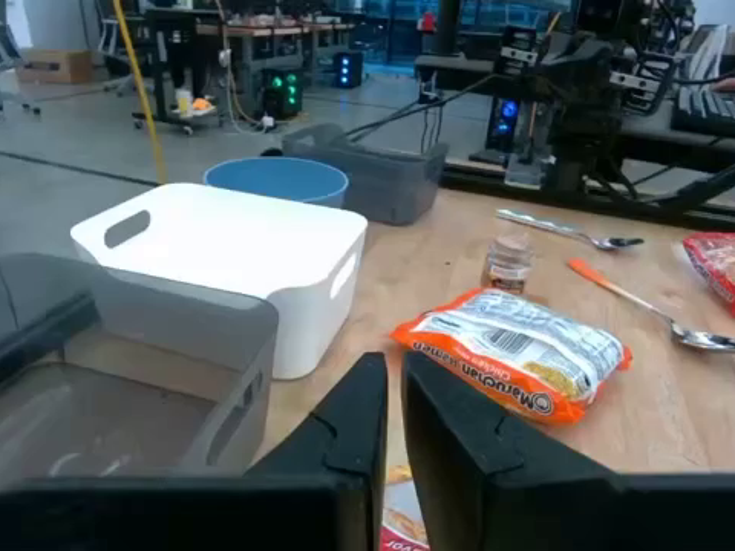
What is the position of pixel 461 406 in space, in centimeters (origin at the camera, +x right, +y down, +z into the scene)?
(1.5, 2.0, 7.8)

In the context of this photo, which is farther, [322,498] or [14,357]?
[14,357]

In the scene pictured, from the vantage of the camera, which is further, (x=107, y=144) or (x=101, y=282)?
(x=107, y=144)

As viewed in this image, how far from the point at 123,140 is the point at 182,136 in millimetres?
495

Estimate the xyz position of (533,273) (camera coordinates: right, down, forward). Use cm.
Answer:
(17.2, -0.2, 52.5)

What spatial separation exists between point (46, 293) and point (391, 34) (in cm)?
604.6

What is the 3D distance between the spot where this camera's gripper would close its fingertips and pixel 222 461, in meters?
0.163

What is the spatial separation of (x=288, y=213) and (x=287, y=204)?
0.012 metres

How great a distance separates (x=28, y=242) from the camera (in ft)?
7.476

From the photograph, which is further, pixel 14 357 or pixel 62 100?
pixel 62 100

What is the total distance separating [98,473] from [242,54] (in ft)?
16.918

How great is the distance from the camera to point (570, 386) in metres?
0.313

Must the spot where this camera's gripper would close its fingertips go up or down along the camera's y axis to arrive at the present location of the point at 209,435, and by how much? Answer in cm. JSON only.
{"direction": "down", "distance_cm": 4.8}

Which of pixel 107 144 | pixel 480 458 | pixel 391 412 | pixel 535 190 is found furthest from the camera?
pixel 107 144

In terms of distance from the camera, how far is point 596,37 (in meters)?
0.536

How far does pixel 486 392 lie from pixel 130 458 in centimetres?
22.5

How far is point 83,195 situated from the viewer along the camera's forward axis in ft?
9.382

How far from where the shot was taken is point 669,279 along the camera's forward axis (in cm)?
53.4

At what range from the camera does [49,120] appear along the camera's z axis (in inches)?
172.71

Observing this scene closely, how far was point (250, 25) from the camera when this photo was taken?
15.455 feet

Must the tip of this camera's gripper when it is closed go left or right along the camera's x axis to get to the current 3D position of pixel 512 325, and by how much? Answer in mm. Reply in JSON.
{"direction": "right", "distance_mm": 99}

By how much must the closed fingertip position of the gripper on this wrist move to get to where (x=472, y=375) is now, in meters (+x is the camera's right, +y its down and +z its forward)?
(0.066, 0.048, 0.231)

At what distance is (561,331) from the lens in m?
0.355

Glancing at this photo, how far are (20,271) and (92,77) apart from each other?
21.343 feet

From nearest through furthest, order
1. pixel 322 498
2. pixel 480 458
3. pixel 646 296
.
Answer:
pixel 322 498 < pixel 480 458 < pixel 646 296

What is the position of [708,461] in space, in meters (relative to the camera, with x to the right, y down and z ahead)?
(0.209, 0.115, 0.311)

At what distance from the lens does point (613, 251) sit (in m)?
0.589
